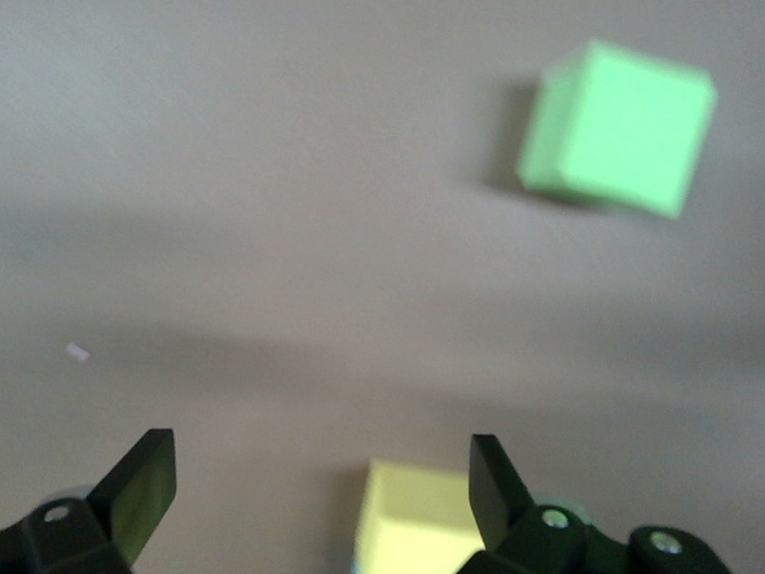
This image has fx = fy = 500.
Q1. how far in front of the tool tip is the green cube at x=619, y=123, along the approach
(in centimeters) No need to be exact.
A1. 7 cm.

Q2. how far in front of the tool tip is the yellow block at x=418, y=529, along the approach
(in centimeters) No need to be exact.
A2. 8 cm.

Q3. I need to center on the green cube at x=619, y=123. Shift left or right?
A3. Right.

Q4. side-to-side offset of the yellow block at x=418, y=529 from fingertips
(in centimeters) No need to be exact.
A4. 4 cm to the right.

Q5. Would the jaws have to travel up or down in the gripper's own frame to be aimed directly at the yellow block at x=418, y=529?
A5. Down.

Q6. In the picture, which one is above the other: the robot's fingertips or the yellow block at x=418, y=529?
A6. The robot's fingertips.

